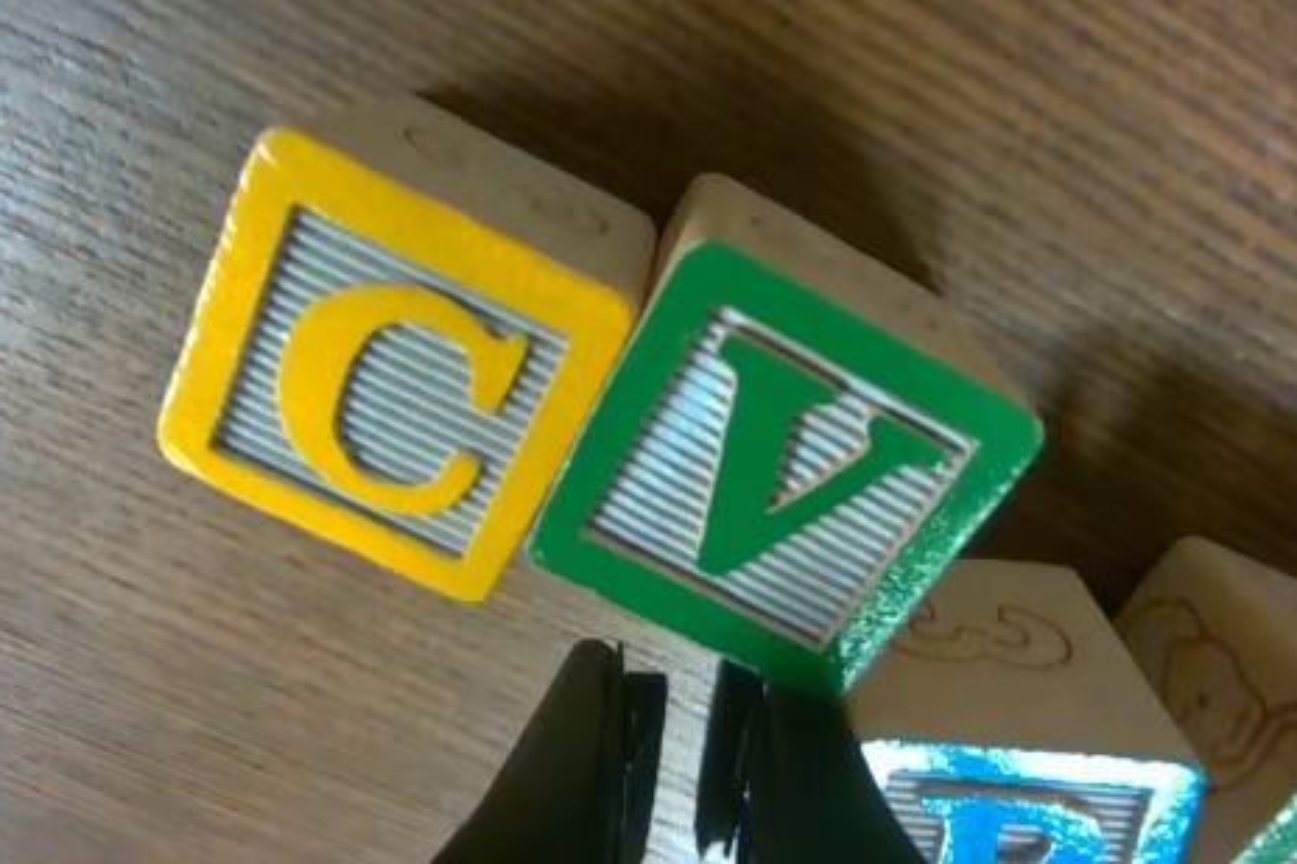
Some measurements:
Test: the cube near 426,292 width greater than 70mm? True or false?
False
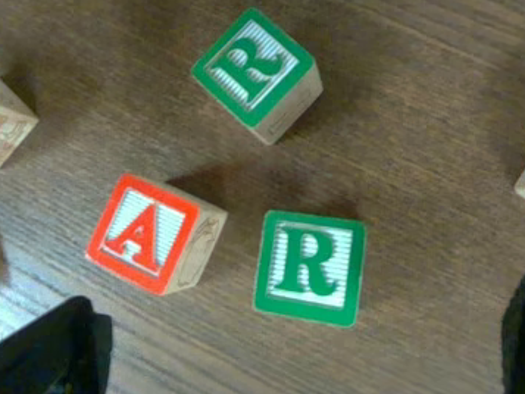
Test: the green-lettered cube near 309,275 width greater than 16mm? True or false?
True
